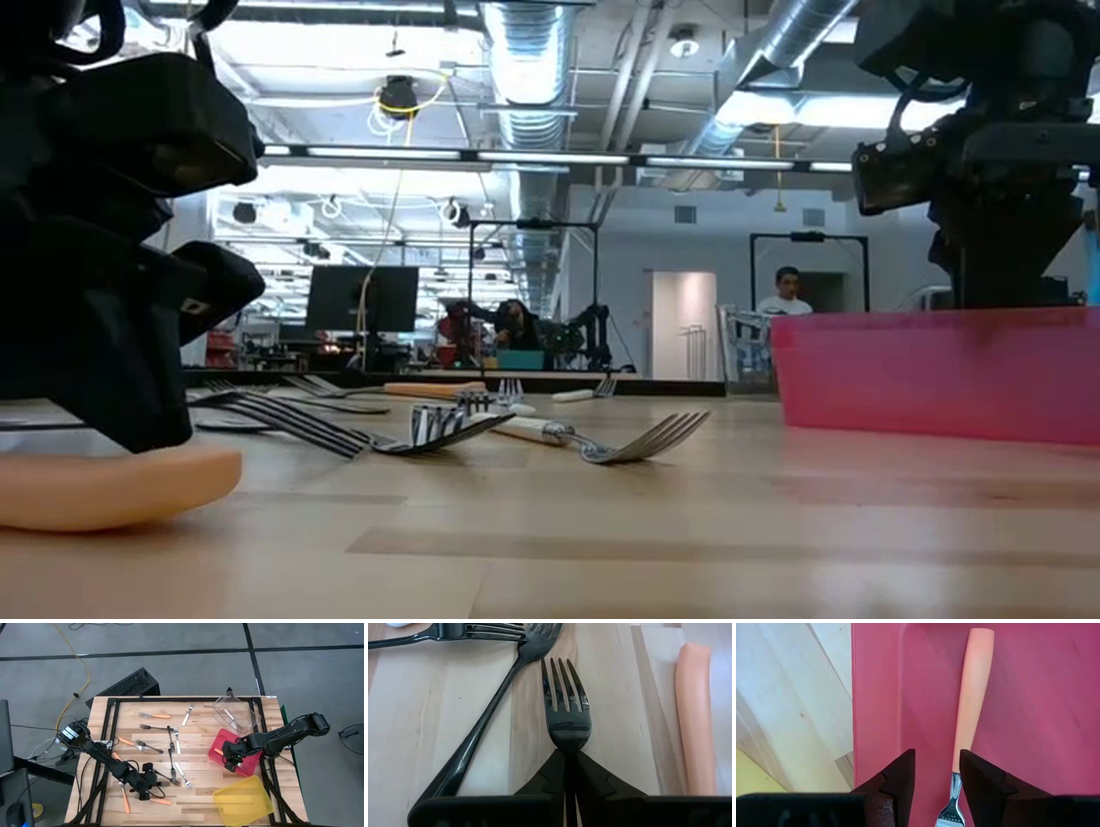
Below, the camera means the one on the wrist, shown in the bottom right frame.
fingertip-to-orange-handled fork seen at [972, 696] distance ... 5.3 cm
